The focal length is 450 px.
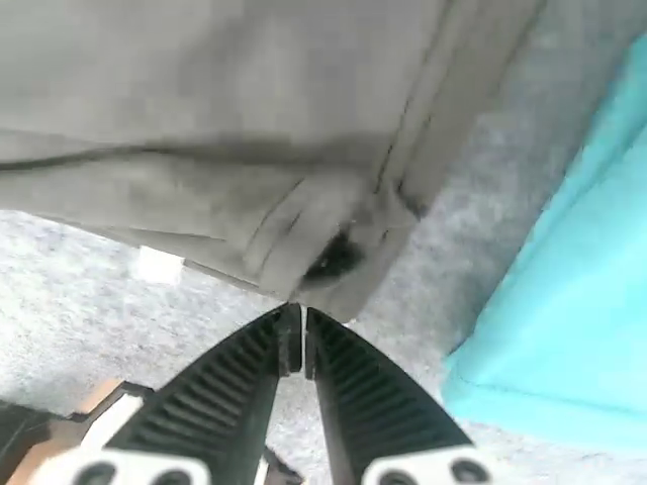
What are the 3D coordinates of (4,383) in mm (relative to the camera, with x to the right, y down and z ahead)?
(-196, 84, 271)

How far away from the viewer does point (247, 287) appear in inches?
7.57

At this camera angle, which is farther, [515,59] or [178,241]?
[178,241]

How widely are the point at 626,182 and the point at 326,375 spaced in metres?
0.09

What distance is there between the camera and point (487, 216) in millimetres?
156

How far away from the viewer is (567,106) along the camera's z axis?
12.9cm

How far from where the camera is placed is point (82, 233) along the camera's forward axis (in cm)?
18.9

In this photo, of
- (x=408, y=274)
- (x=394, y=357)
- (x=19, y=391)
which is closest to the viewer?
(x=408, y=274)

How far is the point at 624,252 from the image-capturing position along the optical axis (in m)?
0.13

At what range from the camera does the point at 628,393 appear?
0.17m

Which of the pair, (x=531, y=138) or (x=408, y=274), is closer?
(x=531, y=138)

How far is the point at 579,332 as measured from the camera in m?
0.15

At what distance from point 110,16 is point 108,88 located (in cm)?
2.2

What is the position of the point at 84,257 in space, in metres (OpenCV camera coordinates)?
(-0.107, 0.006, 0.197)

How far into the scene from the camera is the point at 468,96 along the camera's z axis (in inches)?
5.18

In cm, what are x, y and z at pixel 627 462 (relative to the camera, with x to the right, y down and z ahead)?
(14.9, 11.2, 23.0)

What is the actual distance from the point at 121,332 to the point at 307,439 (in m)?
0.12

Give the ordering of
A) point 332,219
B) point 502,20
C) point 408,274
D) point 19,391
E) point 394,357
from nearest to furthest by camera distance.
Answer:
point 502,20 < point 332,219 < point 408,274 < point 394,357 < point 19,391

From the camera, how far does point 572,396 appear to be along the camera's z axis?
16.7 centimetres

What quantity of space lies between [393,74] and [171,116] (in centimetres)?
7.4

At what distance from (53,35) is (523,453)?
271 millimetres

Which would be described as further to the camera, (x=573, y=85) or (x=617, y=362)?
(x=617, y=362)
